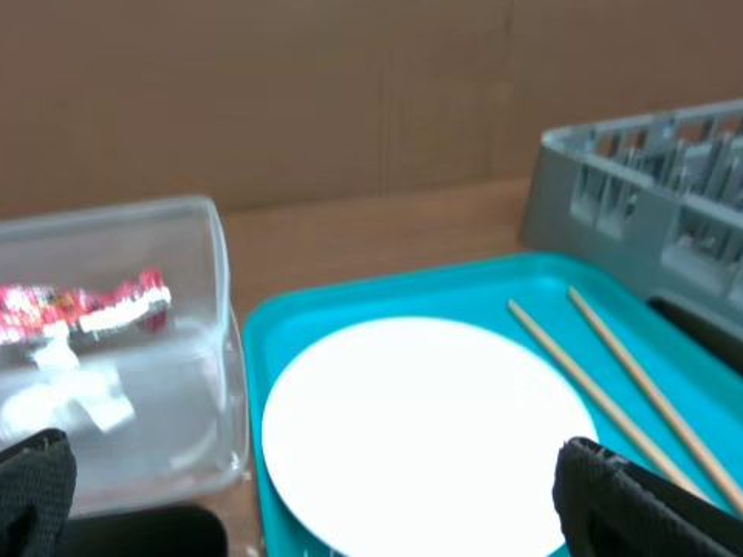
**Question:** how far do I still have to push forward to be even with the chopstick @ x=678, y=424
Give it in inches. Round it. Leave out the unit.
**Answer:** 6

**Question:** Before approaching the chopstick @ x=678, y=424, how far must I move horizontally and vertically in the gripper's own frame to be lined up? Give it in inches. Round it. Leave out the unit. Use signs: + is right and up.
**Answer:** +8, -5

